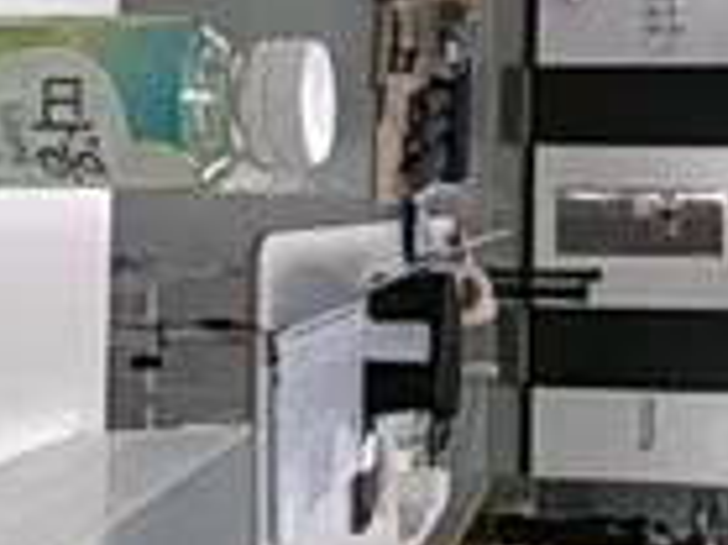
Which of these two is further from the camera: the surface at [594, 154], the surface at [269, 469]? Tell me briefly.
Looks like the surface at [594, 154].
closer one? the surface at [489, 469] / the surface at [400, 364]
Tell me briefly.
Pretty sure it's the surface at [400, 364].
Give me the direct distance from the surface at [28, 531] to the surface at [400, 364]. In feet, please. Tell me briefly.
About 3.9 ft, straight-line.
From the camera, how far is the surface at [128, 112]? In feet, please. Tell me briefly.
About 1.1 ft from the camera.
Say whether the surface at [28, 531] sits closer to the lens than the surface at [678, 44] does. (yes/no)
yes
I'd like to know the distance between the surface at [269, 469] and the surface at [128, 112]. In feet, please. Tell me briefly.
The distance is about 3.2 ft.
